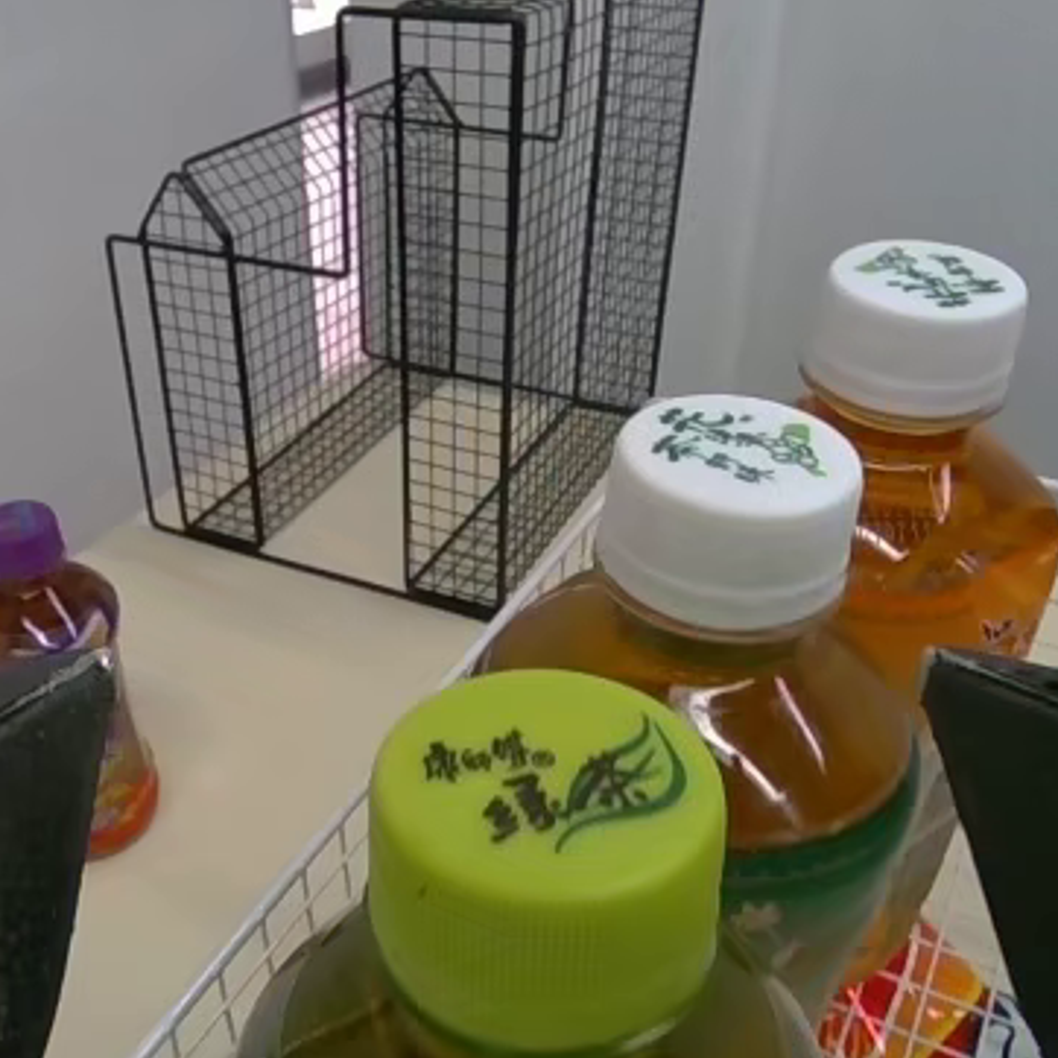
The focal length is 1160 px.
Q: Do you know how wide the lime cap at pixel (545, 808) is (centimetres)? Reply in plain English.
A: roughly 2.7 centimetres
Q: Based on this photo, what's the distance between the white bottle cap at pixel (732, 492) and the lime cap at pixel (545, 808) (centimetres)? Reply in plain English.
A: Best guess: 5.7 centimetres.
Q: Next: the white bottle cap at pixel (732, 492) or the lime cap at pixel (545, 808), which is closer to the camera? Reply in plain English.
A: I'd say the lime cap.
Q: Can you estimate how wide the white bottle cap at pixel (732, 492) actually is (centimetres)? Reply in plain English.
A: Looks like 2.9 centimetres.
